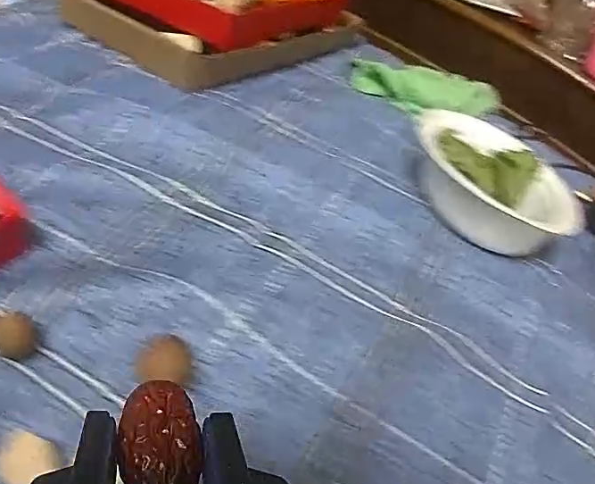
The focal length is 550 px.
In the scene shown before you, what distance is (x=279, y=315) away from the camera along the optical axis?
0.287 metres

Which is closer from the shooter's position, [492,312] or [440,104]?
[492,312]

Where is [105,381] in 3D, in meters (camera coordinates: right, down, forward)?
(-0.083, 0.061, 0.223)

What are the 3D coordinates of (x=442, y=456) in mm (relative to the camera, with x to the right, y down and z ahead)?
(77, 102, 253)

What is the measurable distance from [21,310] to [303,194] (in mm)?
209

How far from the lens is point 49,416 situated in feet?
0.658

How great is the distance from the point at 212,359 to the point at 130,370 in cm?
4.0

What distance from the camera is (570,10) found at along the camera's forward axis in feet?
2.388

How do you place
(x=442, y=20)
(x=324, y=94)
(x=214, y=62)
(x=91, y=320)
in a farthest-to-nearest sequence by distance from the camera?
(x=442, y=20)
(x=324, y=94)
(x=214, y=62)
(x=91, y=320)

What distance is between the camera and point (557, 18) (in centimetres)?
75.8

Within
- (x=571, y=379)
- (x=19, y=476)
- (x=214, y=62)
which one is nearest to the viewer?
(x=19, y=476)

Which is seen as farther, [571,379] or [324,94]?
[324,94]

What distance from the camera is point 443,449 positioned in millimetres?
256

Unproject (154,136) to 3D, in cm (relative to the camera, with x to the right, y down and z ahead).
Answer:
(-10.0, -7.8, 38.2)

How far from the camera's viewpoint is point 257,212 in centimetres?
34.9

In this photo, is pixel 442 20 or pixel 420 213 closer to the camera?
pixel 420 213

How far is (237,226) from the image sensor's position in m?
0.331

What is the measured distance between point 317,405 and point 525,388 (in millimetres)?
146

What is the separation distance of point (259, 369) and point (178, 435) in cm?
15.4

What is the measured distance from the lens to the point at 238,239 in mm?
323

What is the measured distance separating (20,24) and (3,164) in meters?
0.255

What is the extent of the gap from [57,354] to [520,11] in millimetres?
950

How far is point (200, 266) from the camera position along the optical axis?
296 mm
